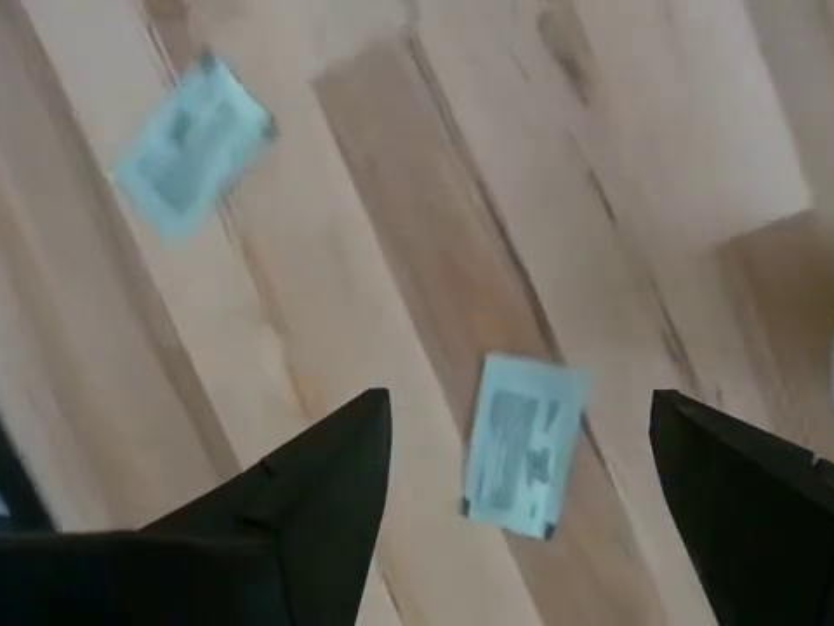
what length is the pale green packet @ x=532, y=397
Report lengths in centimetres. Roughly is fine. 6
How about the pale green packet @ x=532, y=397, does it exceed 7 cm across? No.
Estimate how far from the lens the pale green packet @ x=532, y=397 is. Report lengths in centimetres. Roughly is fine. 19
